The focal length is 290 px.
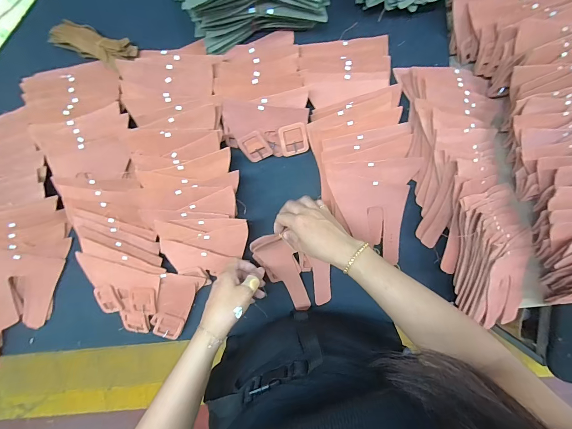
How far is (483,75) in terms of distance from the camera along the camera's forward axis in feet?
1.652

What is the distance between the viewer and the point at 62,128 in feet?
1.609

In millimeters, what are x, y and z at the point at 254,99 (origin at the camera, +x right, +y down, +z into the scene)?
(-49, -181, 457)

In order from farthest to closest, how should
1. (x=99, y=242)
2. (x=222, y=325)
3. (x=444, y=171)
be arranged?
(x=99, y=242) → (x=444, y=171) → (x=222, y=325)

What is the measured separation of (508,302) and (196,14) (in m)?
0.729

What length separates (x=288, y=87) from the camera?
46.6cm

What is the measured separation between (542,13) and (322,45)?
1.093 feet

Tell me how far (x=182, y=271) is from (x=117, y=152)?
0.760ft

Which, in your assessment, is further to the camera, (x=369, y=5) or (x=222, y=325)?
(x=369, y=5)

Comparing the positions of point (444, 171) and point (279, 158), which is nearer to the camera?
point (444, 171)

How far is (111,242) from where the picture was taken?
50.7 centimetres

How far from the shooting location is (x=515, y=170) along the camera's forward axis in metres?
0.510

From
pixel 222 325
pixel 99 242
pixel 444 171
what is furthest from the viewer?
pixel 99 242

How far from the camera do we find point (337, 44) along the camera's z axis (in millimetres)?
494

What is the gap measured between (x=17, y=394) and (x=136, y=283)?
1.488 metres

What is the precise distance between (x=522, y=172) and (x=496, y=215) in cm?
8.3

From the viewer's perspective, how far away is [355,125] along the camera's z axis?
481 mm

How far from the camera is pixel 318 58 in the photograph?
1.613ft

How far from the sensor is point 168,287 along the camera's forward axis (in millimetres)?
520

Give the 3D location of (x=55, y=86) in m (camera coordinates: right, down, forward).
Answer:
(-0.399, -0.222, 0.504)

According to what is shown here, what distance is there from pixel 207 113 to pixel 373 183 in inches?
11.81

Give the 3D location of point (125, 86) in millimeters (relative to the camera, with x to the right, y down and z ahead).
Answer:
(-264, -210, 478)

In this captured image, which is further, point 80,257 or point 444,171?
point 80,257
